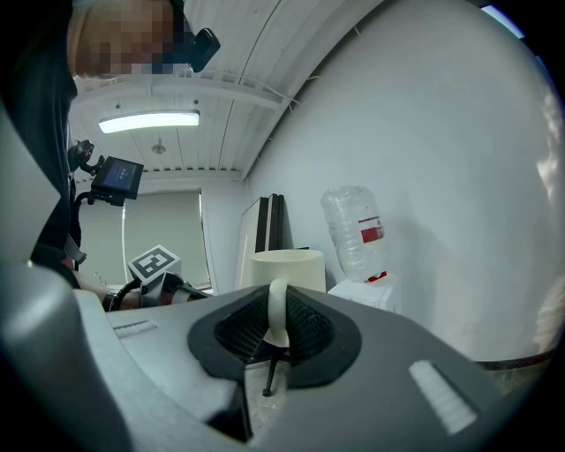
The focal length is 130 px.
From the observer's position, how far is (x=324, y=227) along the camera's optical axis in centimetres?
118.0

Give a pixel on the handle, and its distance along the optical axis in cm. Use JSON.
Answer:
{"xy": [277, 310], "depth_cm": 9.5}

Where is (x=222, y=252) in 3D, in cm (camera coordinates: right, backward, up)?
(-107.7, -230.9, -57.5)

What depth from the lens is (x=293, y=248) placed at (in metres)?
1.580

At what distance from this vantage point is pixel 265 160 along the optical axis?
2.083 metres

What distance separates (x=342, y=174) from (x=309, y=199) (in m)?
0.420

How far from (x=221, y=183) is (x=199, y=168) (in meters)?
0.542

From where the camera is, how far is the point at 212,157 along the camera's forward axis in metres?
2.173

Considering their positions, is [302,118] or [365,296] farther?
[302,118]

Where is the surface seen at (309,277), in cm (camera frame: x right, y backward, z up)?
(2.4, -10.8, -4.9)

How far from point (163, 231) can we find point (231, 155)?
6.242ft

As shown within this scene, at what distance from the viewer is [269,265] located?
0.111m

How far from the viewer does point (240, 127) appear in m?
1.701

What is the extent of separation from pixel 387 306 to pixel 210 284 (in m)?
2.701

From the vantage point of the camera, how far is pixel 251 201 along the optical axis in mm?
2647

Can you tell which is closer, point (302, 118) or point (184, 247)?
point (302, 118)

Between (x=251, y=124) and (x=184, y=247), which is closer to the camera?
(x=251, y=124)

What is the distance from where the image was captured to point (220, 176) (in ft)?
8.425
